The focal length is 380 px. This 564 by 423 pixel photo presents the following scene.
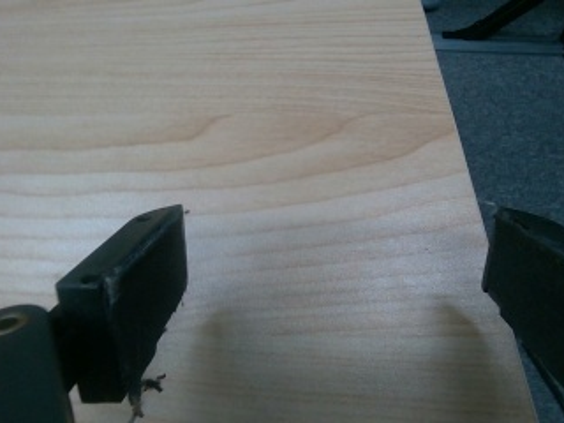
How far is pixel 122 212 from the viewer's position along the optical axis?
0.439 ft

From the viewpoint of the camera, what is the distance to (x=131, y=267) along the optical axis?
69 millimetres

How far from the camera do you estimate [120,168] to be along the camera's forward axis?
0.14m

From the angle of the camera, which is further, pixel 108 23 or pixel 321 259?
pixel 108 23

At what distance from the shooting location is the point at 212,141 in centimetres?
14.9

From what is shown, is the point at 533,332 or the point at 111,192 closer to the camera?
the point at 533,332

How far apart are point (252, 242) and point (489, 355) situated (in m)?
0.07

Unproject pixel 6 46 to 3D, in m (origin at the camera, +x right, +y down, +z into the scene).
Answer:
(-0.135, -0.081, 0.191)

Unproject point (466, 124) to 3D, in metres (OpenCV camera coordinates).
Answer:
(0.481, -0.228, 0.978)

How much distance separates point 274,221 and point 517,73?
123.7 centimetres

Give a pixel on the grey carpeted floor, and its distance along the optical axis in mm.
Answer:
(543, 133), 949 mm

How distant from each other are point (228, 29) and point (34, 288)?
0.14 metres

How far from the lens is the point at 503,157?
0.91 meters

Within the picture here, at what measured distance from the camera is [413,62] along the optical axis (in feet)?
0.56

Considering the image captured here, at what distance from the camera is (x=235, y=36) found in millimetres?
187

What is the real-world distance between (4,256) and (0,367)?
91 millimetres

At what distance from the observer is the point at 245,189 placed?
0.14m

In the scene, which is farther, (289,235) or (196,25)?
(196,25)
